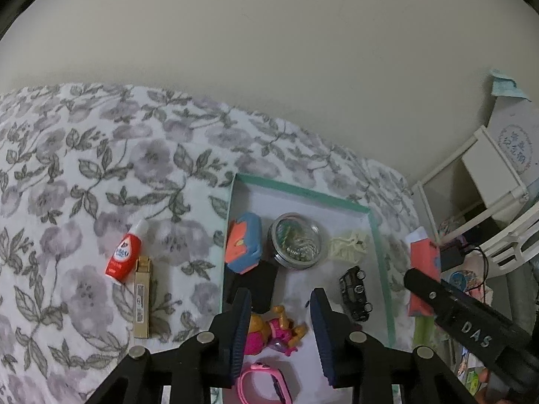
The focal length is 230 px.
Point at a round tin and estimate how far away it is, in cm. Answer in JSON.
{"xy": [296, 241], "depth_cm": 26.6}
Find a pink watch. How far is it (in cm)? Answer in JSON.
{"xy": [266, 389], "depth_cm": 20.4}
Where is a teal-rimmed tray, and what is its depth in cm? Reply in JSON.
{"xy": [305, 194], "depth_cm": 32.4}
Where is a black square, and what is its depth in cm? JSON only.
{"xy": [257, 285], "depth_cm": 22.5}
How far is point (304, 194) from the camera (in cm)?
32.3
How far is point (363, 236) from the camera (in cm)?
29.7
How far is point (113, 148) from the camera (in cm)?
24.7
